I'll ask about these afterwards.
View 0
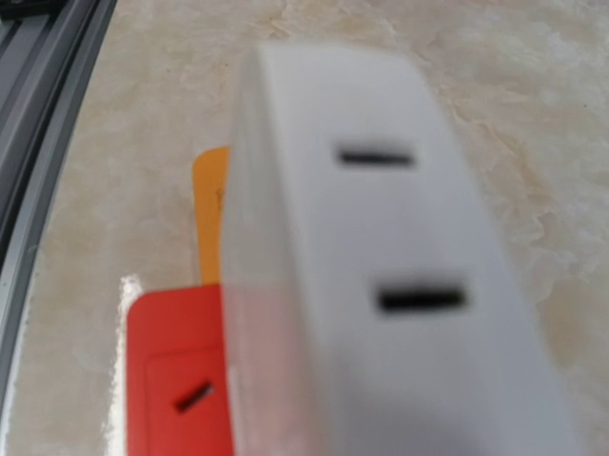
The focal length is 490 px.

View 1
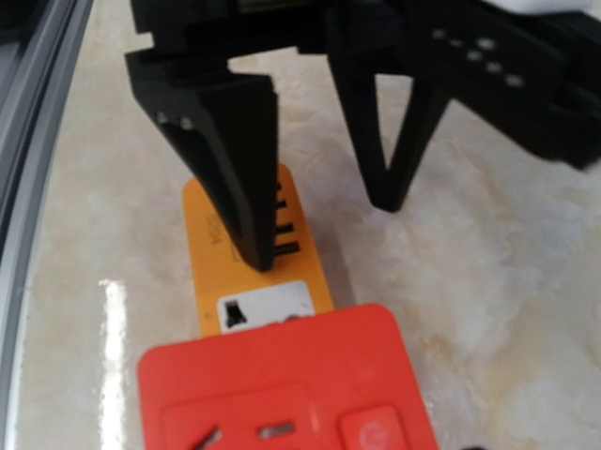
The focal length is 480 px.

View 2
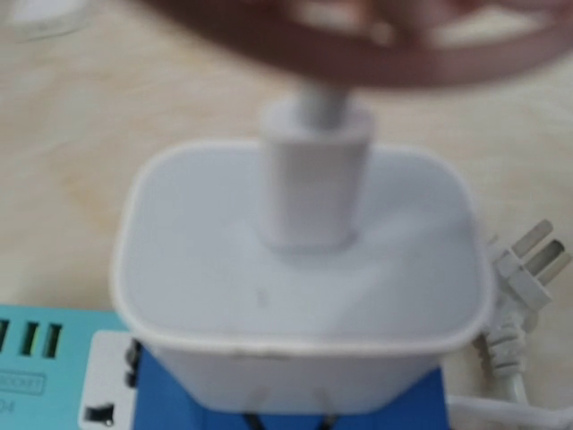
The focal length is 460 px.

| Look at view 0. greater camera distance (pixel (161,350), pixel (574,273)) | pixel (574,273) |
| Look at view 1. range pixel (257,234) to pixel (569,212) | 17.5 cm |
